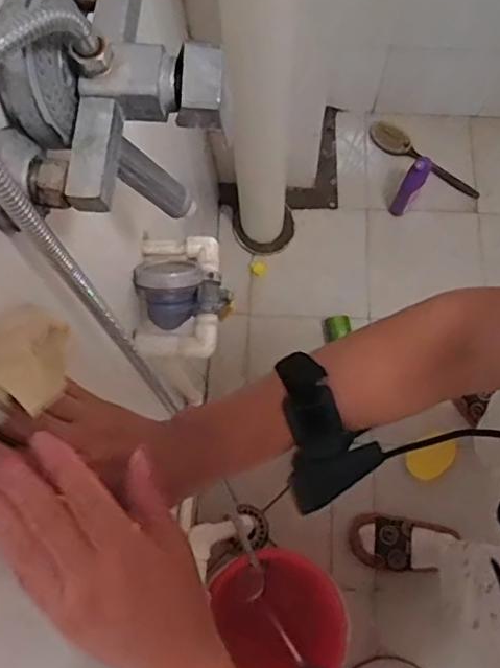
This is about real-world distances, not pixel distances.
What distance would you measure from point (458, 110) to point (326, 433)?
1.59 m

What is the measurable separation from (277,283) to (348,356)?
106.3 cm

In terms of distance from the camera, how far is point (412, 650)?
1315 millimetres

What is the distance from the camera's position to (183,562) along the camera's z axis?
1.162 ft

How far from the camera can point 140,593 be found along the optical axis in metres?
0.34

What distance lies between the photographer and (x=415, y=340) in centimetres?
42.4

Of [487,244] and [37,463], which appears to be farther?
[487,244]

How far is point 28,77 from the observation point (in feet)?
1.06

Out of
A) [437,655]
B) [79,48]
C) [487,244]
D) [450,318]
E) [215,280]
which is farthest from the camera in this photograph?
[487,244]

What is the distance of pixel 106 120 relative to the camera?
0.35 m

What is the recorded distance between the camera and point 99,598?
0.33m

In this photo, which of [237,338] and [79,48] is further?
[237,338]

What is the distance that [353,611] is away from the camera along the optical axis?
1336 mm

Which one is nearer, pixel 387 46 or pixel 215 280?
pixel 215 280

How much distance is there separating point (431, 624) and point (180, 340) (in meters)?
0.96

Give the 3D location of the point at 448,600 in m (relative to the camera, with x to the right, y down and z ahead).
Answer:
(0.423, 0.556, 1.311)

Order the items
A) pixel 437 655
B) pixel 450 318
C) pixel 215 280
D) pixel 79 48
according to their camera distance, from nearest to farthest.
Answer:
pixel 79 48 < pixel 450 318 < pixel 215 280 < pixel 437 655

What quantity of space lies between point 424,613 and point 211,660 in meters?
1.12

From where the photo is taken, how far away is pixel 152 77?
1.139 ft

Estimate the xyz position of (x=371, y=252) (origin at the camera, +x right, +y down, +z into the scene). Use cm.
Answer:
(34.2, -23.2, 163.3)

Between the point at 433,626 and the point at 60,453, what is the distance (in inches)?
48.32

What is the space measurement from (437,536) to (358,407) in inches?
39.05

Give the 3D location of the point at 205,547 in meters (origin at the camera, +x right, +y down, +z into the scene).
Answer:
(-0.080, 0.388, 1.167)
